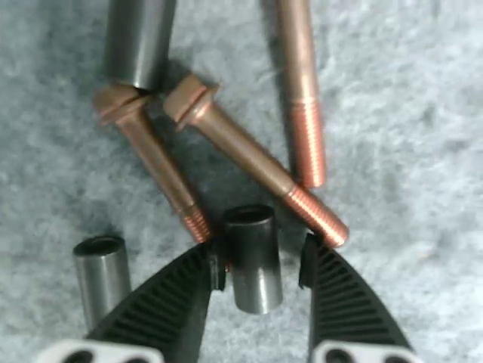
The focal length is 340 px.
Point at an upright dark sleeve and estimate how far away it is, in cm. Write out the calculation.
Position in the image: (254, 259)
Opposite edges: (248, 205), (260, 314)
Apparent size = sqrt((260 - 248)^2 + (314 - 205)^2) = 110 px
Actual size: about 3.7 cm
Depth = focal length * actual size / apparent size = 340 * 3.7 / 110 = 11.4 cm
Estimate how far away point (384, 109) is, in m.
0.11
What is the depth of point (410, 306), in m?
0.13
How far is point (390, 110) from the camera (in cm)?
10.7
